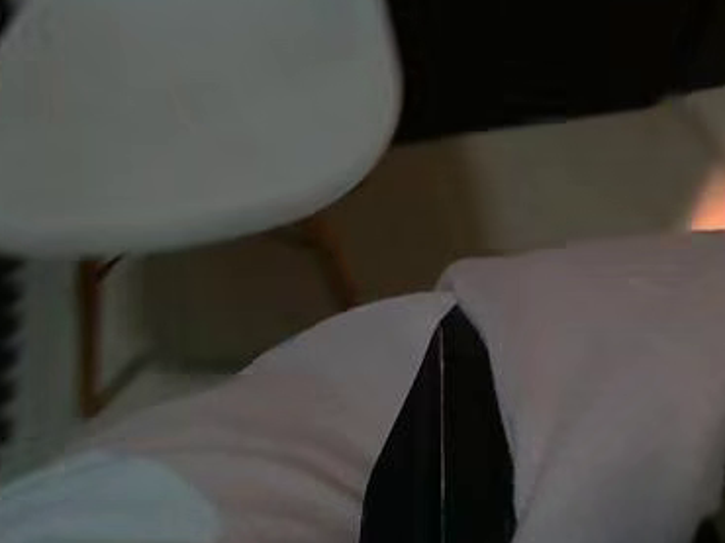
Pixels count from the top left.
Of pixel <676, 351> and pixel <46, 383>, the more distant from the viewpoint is pixel <46, 383>.
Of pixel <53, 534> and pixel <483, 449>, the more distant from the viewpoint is pixel <53, 534>.
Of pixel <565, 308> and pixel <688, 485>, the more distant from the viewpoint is pixel <565, 308>.
